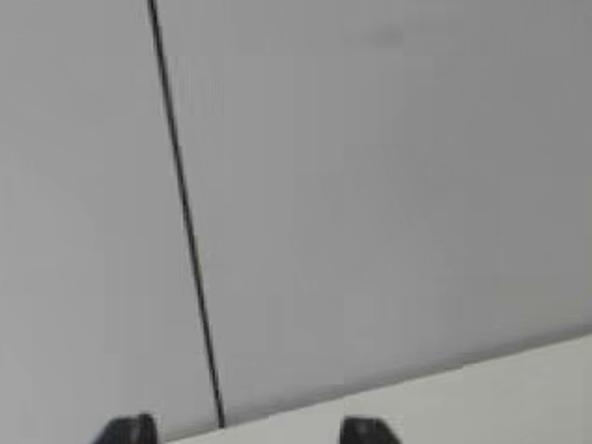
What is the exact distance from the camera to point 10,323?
537 mm

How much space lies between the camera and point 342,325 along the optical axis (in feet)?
1.945

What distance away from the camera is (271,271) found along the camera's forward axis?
567mm

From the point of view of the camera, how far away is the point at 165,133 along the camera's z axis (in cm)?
52.1

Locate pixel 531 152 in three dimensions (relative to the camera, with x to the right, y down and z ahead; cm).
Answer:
(14.5, -4.3, 58.2)

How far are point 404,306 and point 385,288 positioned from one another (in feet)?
0.064

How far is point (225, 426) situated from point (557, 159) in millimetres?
275

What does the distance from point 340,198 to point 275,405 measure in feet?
0.486

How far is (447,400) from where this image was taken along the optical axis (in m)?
0.616

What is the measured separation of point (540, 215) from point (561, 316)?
0.077 metres

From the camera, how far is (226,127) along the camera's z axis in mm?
529

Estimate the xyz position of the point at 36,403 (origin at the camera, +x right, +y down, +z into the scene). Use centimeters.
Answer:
(-16.1, 11.3, 55.9)

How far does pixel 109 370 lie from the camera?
56.2cm

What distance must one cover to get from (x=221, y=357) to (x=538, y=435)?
19.9 cm

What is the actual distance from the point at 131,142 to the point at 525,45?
0.785 ft

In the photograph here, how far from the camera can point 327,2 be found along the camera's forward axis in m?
0.518

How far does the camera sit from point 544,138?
58.1 cm

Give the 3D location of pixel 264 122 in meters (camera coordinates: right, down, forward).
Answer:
(-0.019, -0.058, 0.534)
